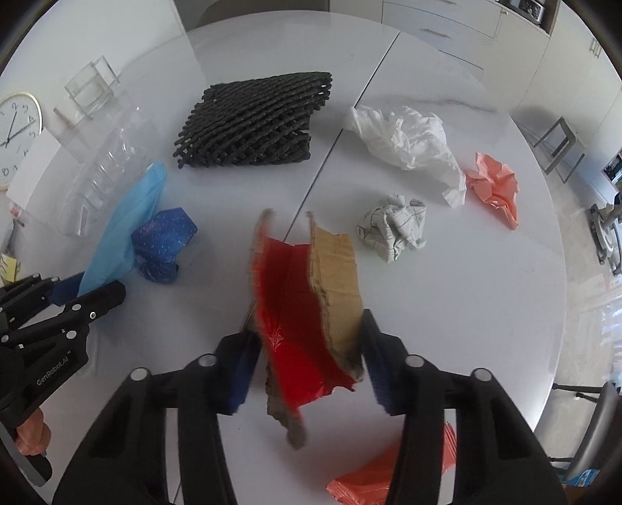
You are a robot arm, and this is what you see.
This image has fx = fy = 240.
When the spot at [452, 130] and the spot at [273, 57] are compared by camera distance, the farther is the spot at [273, 57].
When the spot at [144, 276] and the spot at [359, 359] are compared by camera distance, the farther is the spot at [144, 276].
When the spot at [216, 138] and the spot at [215, 171] are compared by camera distance, the farther is the spot at [215, 171].
